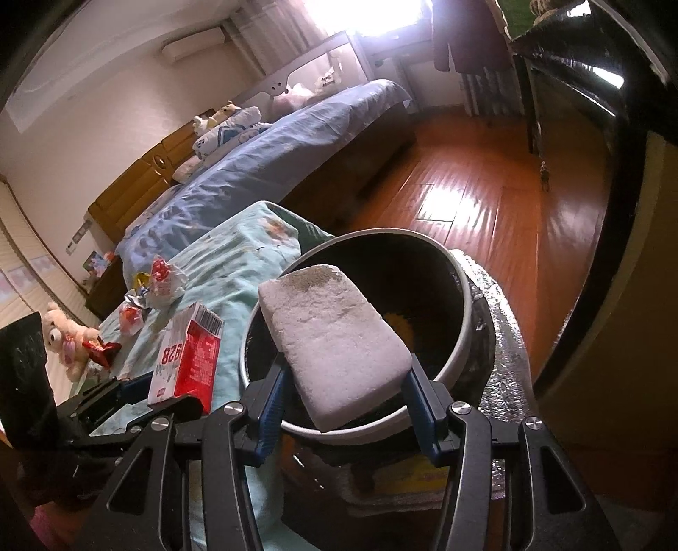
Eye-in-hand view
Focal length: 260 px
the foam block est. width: 4.5 cm.
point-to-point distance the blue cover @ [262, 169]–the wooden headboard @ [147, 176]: 214.6 cm.
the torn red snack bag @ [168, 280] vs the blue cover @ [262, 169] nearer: The torn red snack bag.
